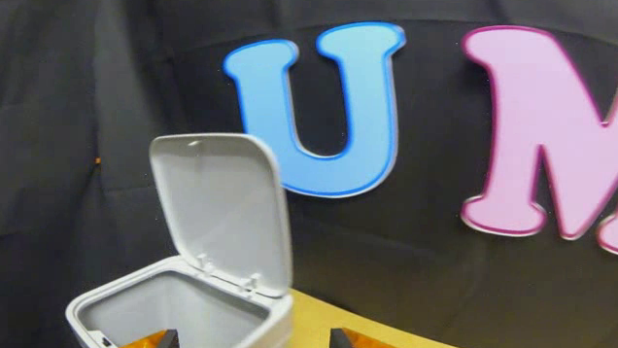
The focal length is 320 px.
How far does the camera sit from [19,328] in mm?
529

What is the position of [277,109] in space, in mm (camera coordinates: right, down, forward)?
(-51, -127, 527)

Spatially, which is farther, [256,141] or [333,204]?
[333,204]

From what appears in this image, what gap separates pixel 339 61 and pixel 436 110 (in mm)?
165

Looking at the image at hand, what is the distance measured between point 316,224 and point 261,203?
0.290 m

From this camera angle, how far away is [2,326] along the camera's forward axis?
1.585 ft

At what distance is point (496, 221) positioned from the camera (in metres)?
0.382

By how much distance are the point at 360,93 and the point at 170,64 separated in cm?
47.4

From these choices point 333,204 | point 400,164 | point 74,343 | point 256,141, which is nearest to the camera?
point 256,141

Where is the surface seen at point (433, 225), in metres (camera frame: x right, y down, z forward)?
(0.194, 0.082, 0.444)

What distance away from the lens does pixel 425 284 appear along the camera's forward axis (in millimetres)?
479

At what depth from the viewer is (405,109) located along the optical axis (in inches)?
16.84

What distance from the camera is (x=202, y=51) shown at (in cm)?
58.2

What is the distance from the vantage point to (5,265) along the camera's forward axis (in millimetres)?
510

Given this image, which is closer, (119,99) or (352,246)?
(352,246)

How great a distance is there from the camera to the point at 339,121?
483 millimetres

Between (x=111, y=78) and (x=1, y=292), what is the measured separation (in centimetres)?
79.4

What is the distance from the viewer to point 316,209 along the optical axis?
0.564 metres

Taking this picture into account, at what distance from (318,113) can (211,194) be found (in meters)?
0.247

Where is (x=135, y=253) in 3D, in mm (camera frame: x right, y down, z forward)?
(-471, 244, 730)

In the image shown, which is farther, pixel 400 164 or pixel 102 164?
pixel 102 164

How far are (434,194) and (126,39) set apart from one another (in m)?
0.809

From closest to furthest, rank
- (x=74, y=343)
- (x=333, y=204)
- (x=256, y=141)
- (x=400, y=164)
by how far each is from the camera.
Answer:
(x=256, y=141), (x=400, y=164), (x=333, y=204), (x=74, y=343)
